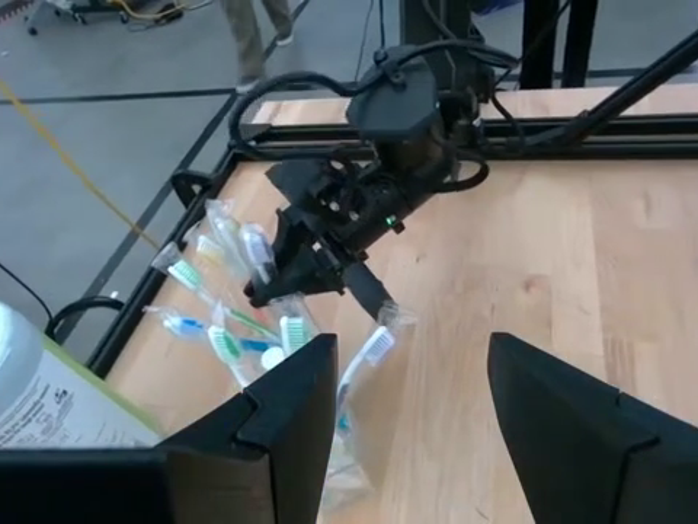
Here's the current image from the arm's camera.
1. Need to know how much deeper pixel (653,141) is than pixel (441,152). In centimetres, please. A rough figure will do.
roughly 25 centimeters
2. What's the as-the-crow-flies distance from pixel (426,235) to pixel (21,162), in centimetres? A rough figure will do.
roughly 298 centimeters
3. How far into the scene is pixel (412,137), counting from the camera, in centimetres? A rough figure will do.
roughly 32 centimeters
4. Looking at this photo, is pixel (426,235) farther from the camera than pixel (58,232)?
no
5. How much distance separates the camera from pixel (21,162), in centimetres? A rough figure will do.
roughly 276 centimeters
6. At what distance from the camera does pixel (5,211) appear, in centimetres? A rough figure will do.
roughly 245 centimeters
